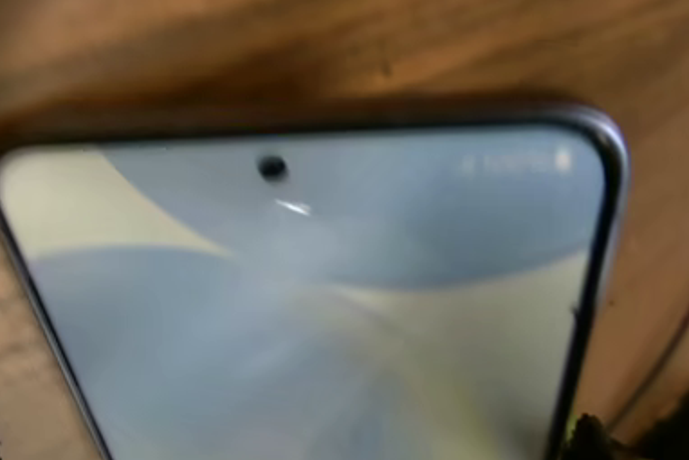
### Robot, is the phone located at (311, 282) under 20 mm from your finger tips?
no

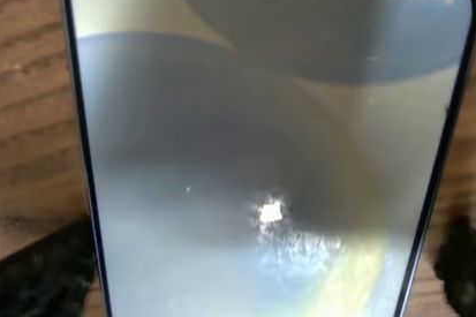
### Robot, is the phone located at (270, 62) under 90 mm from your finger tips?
yes

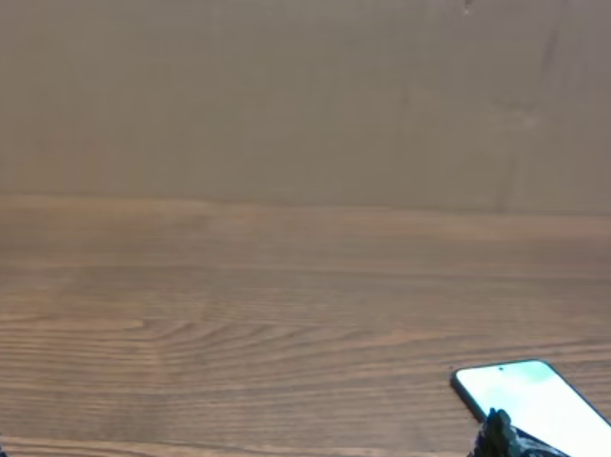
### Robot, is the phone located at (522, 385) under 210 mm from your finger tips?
no

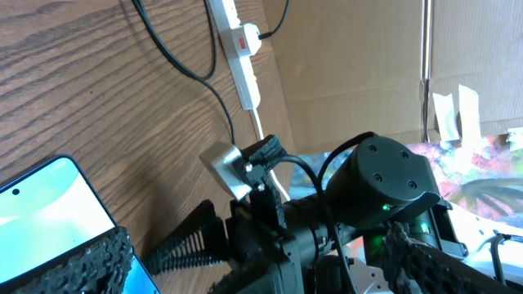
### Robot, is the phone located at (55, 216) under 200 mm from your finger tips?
yes

